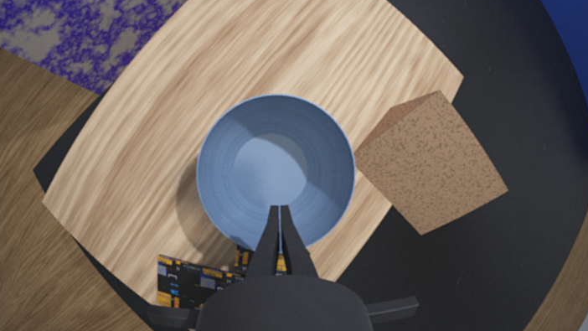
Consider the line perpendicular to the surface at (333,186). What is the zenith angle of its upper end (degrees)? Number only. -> 70
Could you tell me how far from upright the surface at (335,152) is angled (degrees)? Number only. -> 17
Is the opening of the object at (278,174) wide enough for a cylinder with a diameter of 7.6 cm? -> Yes
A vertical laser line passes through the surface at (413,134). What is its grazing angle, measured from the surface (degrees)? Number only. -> 42
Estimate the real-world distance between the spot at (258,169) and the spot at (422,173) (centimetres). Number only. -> 18.7
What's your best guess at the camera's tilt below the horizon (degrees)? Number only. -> 80
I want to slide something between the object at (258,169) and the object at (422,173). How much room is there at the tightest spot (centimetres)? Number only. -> 4.2
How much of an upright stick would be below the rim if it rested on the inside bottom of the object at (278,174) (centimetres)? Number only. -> 7.1
